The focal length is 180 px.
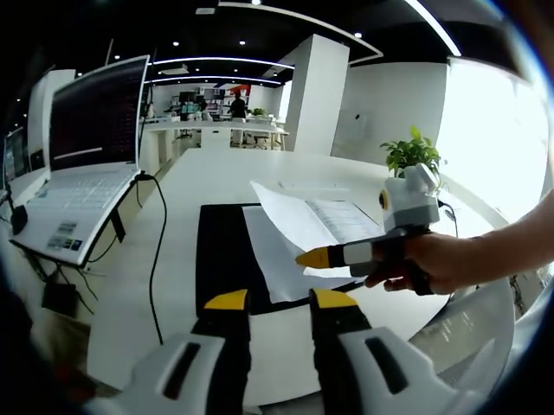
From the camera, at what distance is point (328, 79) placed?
2.442 metres

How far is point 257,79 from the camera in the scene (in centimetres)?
551.6

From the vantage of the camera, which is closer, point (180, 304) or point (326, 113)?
point (180, 304)

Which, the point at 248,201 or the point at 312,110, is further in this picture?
the point at 312,110

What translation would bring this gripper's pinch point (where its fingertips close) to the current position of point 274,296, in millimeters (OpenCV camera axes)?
(-11, 80, 146)

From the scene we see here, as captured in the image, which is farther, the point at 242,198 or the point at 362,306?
the point at 242,198

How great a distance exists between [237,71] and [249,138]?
327.6 centimetres

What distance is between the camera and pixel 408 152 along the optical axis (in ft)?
2.546

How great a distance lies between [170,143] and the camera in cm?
288.1

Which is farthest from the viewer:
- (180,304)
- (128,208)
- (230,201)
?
(128,208)

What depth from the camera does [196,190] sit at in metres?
0.534

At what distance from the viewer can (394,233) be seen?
0.162 metres

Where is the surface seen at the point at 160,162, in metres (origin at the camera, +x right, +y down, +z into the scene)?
(-2.153, -0.809, 2.734)

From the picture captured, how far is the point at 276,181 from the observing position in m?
0.690

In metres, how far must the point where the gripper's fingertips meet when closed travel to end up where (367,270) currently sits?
0.125

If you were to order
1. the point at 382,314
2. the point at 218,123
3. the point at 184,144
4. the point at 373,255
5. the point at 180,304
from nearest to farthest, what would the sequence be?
the point at 373,255, the point at 180,304, the point at 382,314, the point at 218,123, the point at 184,144

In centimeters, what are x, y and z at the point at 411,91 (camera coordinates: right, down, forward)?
(212.1, -186.8, 188.6)

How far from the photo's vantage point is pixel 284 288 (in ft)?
0.909

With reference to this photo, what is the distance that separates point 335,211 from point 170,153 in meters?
3.536

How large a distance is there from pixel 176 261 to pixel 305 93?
118.19 inches

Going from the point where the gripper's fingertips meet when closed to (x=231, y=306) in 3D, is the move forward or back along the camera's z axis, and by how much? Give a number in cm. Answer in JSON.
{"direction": "back", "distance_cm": 3.2}

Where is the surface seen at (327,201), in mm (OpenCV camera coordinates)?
(155, -21, 571)

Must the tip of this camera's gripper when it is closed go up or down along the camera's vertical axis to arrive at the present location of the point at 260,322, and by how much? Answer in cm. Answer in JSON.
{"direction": "down", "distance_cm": 10.4}

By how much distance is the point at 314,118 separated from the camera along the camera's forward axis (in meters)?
2.779

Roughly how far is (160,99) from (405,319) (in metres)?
7.532

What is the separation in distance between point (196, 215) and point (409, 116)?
3.124 meters

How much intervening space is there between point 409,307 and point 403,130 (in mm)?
2964
